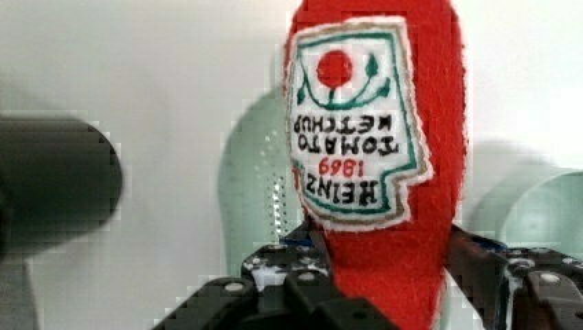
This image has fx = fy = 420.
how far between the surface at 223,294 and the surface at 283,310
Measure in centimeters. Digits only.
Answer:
1.5
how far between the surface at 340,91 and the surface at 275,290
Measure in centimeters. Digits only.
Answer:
6.1
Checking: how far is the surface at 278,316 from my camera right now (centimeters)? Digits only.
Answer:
10.2
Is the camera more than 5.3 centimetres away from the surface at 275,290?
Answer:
Yes.
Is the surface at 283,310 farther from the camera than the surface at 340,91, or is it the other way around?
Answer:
surface at 340,91
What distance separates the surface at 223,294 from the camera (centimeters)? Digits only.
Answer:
10.1
